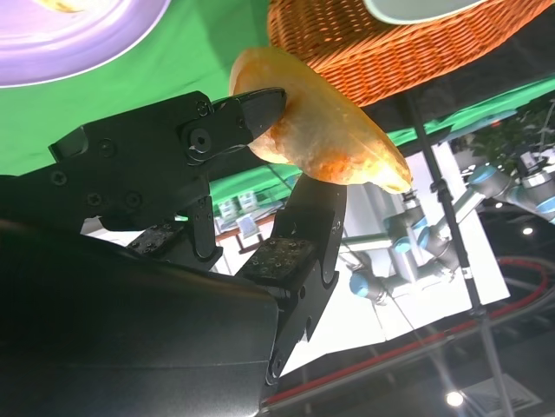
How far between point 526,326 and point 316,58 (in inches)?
177.62

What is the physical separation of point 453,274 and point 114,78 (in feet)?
5.579

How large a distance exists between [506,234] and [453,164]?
413.3 centimetres

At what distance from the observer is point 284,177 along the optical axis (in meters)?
0.881

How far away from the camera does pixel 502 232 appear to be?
5.098 meters

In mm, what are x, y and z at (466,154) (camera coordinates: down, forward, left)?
(-705, 4421, -2449)

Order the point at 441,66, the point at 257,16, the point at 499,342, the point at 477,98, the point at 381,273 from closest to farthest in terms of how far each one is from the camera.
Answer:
1. the point at 257,16
2. the point at 441,66
3. the point at 477,98
4. the point at 381,273
5. the point at 499,342

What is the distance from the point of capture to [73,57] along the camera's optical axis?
229 mm

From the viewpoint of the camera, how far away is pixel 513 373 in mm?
3010

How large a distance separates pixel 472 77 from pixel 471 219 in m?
1.169

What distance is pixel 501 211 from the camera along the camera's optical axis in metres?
5.065

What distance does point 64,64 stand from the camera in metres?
0.230

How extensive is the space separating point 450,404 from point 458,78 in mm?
3103

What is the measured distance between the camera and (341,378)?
13.248 ft

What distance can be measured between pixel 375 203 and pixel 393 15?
153.2 cm

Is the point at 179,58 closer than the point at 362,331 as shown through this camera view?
Yes

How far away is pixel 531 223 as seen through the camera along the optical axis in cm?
493.0

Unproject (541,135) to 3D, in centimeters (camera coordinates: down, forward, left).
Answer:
(-79.9, 367.4, -286.8)

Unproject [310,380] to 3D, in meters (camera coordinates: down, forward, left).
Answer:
(2.221, 4.286, -0.359)

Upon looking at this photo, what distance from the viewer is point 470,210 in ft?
5.288

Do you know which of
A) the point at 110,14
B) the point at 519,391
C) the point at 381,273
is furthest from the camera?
the point at 519,391

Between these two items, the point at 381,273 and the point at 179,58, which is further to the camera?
the point at 381,273

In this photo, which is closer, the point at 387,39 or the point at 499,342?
the point at 387,39
